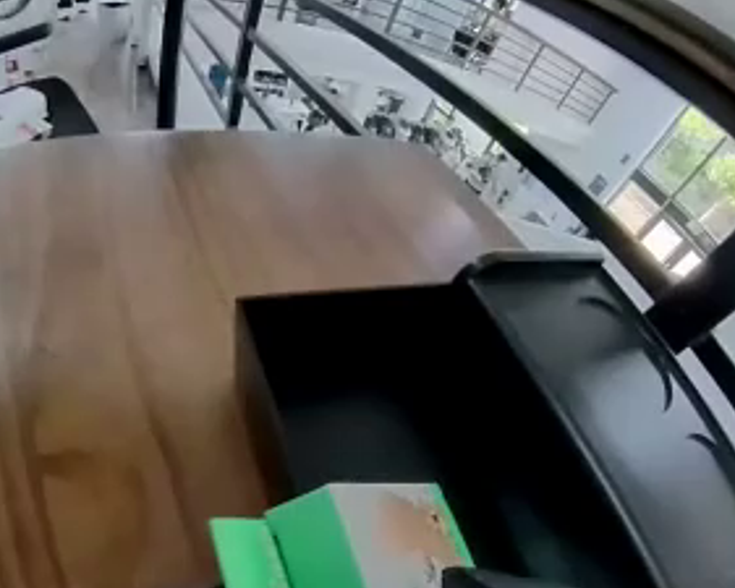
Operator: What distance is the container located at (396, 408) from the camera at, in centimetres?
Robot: 20.6 centimetres.
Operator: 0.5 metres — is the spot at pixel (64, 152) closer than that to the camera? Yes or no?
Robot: Yes.
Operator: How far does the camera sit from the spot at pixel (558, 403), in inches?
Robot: 6.6 inches.
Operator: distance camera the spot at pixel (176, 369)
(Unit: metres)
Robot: 0.187 metres.
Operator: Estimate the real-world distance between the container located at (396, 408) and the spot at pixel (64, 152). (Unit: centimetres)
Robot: 33.0 centimetres.
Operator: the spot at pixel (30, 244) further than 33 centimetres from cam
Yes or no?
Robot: No.
